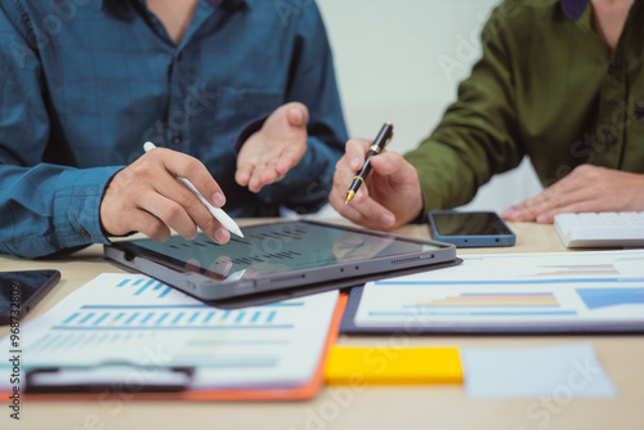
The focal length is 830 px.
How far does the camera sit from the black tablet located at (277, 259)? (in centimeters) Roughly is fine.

70 cm.

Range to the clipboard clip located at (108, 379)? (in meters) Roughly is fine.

0.52 m.

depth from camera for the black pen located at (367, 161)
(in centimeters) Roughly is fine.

86 cm.

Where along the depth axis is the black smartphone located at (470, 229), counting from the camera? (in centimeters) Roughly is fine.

86 cm.

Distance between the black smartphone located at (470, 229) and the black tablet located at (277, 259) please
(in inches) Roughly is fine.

10 in.

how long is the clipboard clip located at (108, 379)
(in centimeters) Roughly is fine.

11 cm.

